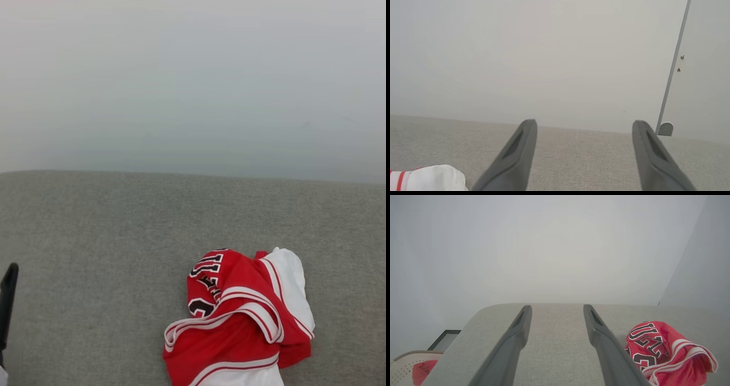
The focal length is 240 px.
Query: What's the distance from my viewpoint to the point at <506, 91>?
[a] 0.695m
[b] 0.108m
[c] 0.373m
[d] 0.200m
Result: [a]
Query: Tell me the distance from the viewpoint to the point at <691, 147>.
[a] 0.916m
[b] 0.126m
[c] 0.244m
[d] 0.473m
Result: [d]
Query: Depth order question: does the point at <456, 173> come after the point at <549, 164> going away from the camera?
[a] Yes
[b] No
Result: [b]
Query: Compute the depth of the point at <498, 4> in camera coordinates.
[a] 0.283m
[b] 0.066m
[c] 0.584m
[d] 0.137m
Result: [c]
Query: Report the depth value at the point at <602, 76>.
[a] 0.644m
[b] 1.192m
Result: [a]
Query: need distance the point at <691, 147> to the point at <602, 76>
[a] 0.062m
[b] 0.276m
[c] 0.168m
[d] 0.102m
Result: [b]
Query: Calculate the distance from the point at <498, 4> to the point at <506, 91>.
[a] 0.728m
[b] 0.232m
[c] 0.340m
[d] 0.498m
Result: [b]
